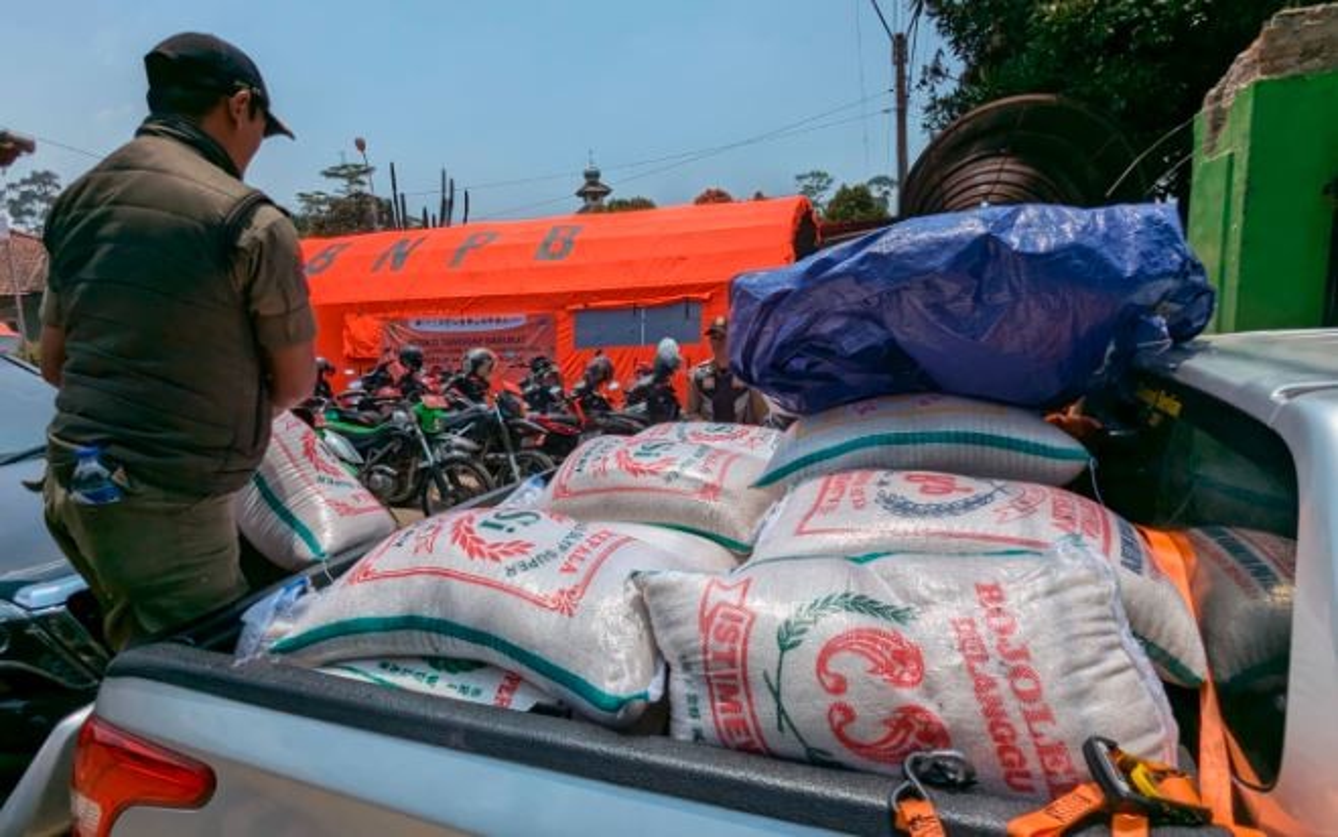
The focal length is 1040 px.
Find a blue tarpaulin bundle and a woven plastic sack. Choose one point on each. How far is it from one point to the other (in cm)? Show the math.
Blue tarpaulin bundle: pixel (969, 305), depth ~ 193.9 cm
Woven plastic sack: pixel (910, 665), depth ~ 133.7 cm
Gap across the image ~ 58.3 cm
Depth gap = 193.9 - 133.7 = 60.2 cm
Distance = sqrt(gap across the image**2 + depth gap**2) = sqrt(58.3**2 + 60.2**2) = 83.8 cm
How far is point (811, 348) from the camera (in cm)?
213.5
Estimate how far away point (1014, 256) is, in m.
1.91
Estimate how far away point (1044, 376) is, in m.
2.00
